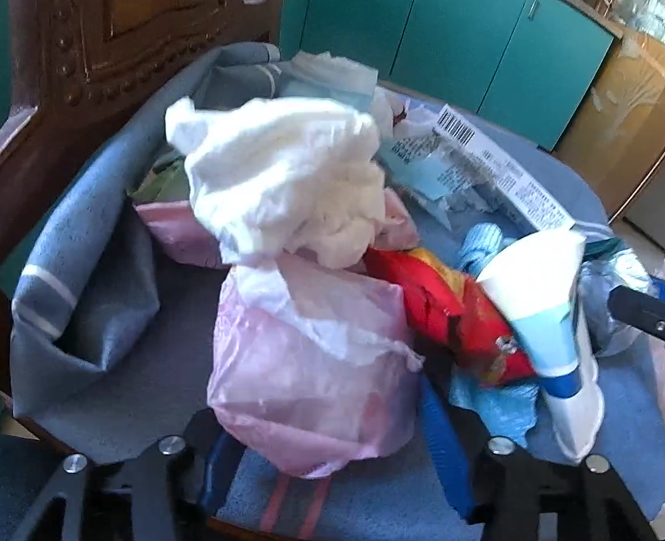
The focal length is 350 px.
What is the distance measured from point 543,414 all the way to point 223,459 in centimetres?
16.2

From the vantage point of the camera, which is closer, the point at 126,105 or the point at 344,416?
the point at 344,416

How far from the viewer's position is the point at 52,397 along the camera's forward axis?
0.317 feet

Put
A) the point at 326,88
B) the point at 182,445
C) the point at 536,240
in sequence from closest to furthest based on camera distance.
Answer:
the point at 182,445
the point at 536,240
the point at 326,88

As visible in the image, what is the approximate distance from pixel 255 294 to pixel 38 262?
78 mm

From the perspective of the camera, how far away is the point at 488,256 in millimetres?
172

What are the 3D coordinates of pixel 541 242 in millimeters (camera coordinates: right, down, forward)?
(89, -13, 128)

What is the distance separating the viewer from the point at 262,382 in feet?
0.267

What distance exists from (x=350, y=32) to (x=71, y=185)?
4.965 feet

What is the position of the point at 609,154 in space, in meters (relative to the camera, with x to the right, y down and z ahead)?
(1.024, -0.451, 0.918)

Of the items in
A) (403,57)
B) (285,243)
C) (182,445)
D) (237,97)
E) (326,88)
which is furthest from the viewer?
(403,57)

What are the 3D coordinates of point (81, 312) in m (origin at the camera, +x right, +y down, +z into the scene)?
(-0.093, 0.014, 0.102)

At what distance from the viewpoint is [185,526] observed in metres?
0.048

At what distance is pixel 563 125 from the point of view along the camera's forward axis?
1248 mm

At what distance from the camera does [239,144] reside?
82mm

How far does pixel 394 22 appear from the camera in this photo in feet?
3.787

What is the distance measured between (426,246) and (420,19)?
55.28 inches

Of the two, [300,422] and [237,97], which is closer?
[300,422]

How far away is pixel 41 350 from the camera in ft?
0.253

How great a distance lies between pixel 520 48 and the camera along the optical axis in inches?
41.85

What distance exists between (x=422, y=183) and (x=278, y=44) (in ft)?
0.830

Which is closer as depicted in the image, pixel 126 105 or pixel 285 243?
pixel 285 243

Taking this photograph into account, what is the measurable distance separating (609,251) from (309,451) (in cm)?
19.2
